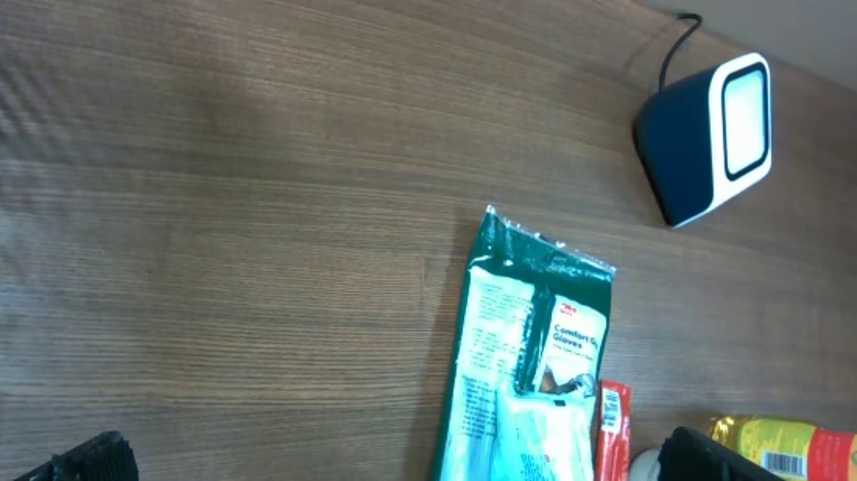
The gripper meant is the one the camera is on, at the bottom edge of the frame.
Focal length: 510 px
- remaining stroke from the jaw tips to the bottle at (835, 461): 19.8 centimeters
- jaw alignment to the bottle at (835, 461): 31.7 centimeters to the right / 20.4 centimeters down
